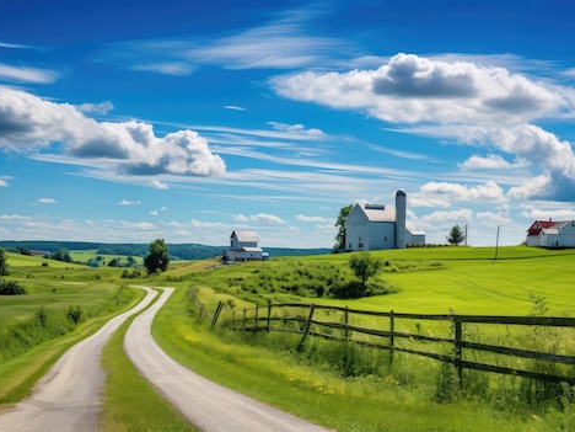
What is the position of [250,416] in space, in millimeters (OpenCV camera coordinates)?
(-865, 4612, 14240)

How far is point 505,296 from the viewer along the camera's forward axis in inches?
3011

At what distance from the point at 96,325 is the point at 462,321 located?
39760 mm

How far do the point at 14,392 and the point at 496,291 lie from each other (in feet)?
231

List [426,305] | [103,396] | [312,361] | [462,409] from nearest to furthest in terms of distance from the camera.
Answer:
[462,409] → [103,396] → [312,361] → [426,305]

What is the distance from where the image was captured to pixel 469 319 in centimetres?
1541

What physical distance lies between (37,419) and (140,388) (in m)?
4.13

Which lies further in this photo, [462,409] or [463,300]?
[463,300]

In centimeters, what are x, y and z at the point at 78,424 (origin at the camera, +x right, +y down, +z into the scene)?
(-471, 467, 1381)

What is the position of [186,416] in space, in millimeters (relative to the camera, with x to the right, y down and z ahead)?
(-2335, 4612, 14202)

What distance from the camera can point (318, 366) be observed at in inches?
890

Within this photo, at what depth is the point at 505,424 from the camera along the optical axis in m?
12.4

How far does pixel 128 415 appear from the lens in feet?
47.9

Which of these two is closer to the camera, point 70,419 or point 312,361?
point 70,419

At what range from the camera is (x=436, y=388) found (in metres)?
16.0

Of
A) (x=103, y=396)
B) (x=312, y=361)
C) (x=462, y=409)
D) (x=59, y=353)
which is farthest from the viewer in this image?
(x=59, y=353)

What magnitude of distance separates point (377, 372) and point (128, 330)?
27.8 meters

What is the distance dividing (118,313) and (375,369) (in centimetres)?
4851

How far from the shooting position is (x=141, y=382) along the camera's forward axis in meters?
19.7

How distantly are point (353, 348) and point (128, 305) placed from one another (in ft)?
187

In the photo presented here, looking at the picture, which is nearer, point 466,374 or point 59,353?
point 466,374

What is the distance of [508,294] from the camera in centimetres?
7717

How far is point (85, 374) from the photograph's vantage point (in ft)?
74.5
